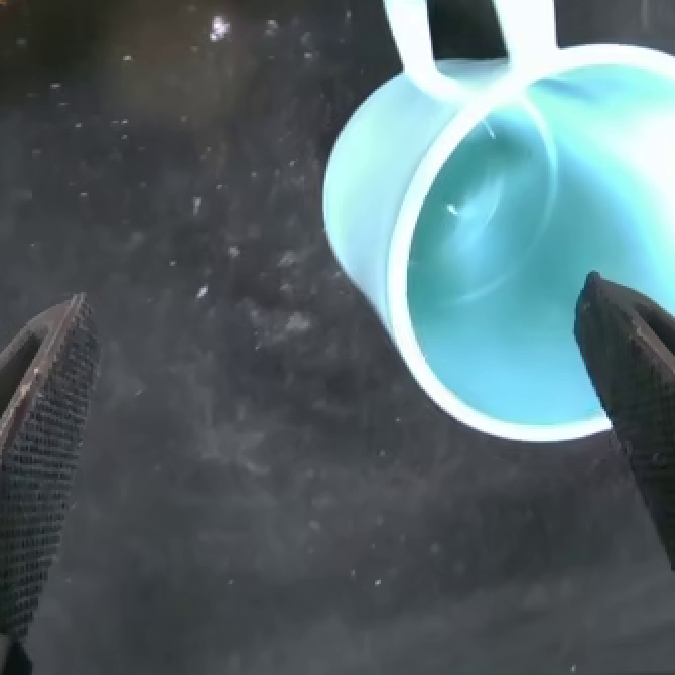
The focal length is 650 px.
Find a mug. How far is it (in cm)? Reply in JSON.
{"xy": [538, 232], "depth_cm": 19.6}
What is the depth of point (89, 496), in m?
0.236
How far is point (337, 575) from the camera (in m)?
0.263
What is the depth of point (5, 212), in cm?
19.6
